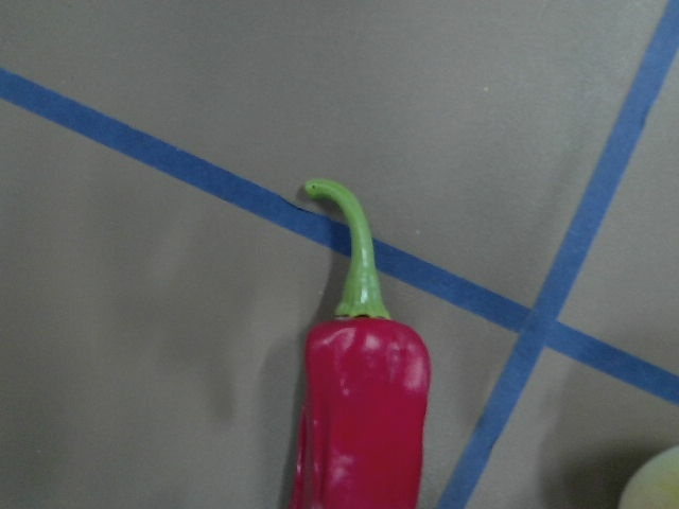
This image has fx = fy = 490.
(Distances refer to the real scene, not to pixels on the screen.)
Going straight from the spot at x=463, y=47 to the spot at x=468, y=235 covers 6.6 centimeters.
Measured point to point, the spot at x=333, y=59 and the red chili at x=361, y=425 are 12.3 centimeters apart.
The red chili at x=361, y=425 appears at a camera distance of 15.0 centimeters.
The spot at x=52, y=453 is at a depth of 18.8 centimeters.
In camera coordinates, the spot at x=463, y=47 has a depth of 17.1 centimeters.
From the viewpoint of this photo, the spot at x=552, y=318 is 17.7 centimeters away.
